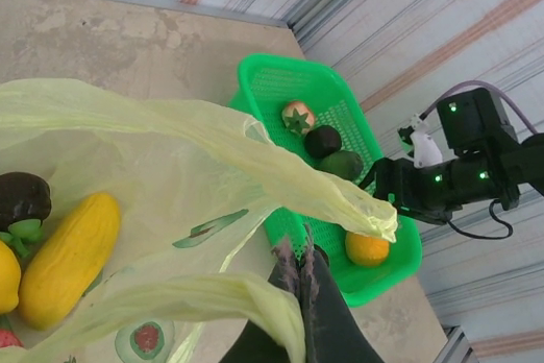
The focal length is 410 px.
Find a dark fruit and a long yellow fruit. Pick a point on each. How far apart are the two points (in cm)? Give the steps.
Dark fruit: pixel (323, 140), depth ≈ 69.4 cm
Long yellow fruit: pixel (75, 252), depth ≈ 35.1 cm
Gap across the image ≈ 25.8 cm
Depth gap = 69.4 − 35.1 = 34.3 cm
Total distance = √(gap across the image² + depth gap²) = √(25.8² + 34.3²) = 42.9 cm
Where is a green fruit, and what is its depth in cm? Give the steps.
Position in the image: (344, 164)
Edge pixels: (327, 157), (362, 170)
Size in the image = √((362 − 327)² + (170 − 157)²) = 37 px
Physical size ≈ 6.3 cm
Distance = focal length × physical size / size in the image = 410 × 6.3 / 37 = 69.8 cm
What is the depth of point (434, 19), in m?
0.78
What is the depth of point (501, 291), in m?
0.74
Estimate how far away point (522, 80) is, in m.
0.69
